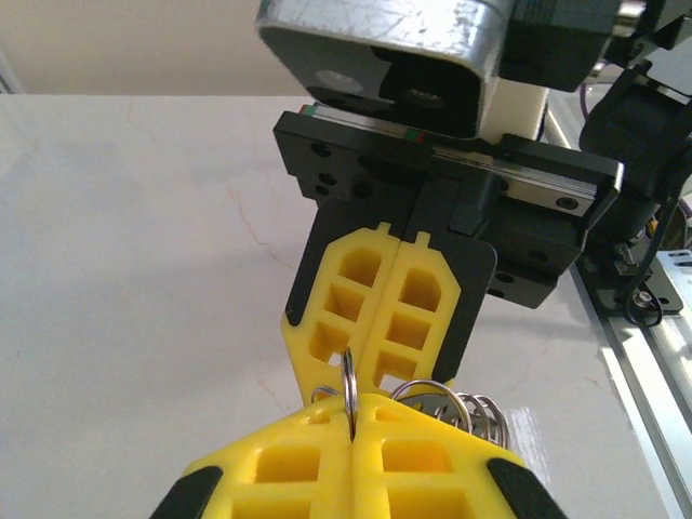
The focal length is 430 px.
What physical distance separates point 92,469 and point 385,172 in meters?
0.28

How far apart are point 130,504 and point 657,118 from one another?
437mm

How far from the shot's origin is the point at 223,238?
40.7 cm

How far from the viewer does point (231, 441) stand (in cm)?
28.7

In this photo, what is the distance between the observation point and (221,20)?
0.56 m

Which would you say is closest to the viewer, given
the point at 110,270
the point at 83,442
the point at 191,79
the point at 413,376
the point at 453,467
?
the point at 453,467

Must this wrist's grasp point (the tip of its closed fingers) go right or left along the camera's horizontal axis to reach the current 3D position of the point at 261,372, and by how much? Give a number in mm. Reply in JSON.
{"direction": "left", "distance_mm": 66}

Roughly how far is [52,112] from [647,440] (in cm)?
71.7

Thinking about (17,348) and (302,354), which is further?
(17,348)

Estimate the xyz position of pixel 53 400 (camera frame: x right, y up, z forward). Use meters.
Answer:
(-0.212, -0.103, 0.304)

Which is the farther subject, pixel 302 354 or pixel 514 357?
pixel 514 357

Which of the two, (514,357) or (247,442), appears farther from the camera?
(514,357)

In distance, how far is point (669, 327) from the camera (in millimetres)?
344

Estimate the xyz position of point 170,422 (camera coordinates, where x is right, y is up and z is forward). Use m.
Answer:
(-0.123, -0.114, 0.295)

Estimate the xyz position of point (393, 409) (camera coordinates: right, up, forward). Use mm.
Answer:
(9, -29, 82)

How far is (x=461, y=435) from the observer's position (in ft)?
0.23

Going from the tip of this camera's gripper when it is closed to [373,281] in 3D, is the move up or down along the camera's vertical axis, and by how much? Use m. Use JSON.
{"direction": "up", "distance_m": 0.028}

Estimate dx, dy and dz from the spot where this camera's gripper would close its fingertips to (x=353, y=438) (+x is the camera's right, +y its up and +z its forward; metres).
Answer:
(0.000, 0.005, -0.022)

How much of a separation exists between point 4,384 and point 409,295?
34.1 centimetres

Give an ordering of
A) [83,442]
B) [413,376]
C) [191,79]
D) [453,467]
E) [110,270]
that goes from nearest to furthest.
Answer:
[453,467] < [413,376] < [83,442] < [110,270] < [191,79]

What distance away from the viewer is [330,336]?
12.4 cm

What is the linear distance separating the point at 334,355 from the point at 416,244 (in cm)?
4.2

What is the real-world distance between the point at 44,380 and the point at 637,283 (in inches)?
18.34

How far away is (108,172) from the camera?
470 mm

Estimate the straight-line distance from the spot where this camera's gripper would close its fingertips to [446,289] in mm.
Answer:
42

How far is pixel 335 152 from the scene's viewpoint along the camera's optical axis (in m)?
0.13

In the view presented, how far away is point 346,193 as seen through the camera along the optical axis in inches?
5.76
